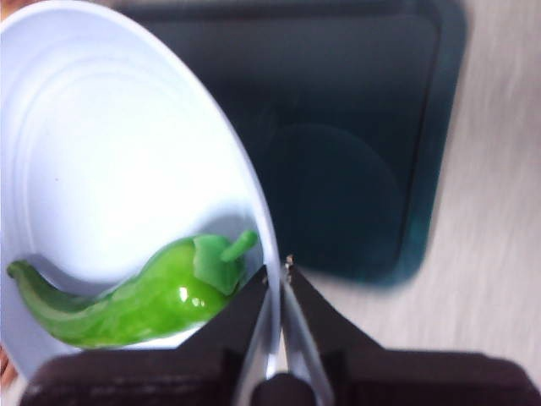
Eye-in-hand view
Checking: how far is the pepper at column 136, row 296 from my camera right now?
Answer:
Approx. 13.7 cm
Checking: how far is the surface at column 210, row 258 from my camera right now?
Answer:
Approx. 13.1 cm
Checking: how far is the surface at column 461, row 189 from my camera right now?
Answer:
Approx. 20.2 cm
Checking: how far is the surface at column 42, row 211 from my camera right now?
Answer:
Approx. 19.2 cm
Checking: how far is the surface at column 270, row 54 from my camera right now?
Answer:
Approx. 24.6 cm
